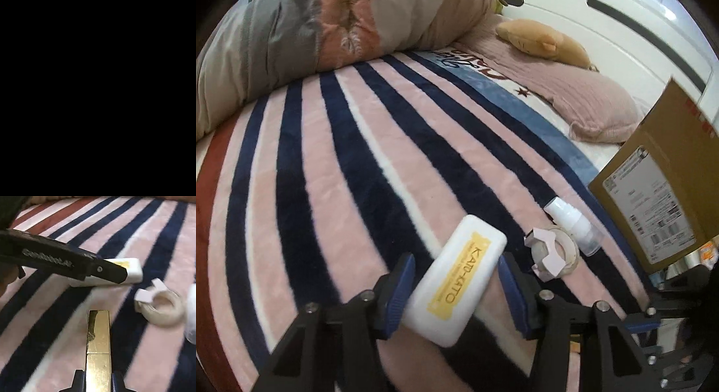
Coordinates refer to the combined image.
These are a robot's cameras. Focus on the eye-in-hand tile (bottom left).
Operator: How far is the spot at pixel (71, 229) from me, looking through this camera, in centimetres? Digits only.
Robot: 34.0
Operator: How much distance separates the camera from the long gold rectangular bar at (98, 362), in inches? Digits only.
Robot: 4.6
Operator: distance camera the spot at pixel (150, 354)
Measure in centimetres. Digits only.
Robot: 13.1
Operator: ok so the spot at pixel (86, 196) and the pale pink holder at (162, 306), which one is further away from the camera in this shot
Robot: spot at pixel (86, 196)
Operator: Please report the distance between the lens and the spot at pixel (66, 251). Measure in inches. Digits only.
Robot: 4.8
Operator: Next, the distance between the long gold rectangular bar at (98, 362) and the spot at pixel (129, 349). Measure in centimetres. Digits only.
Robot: 3.3
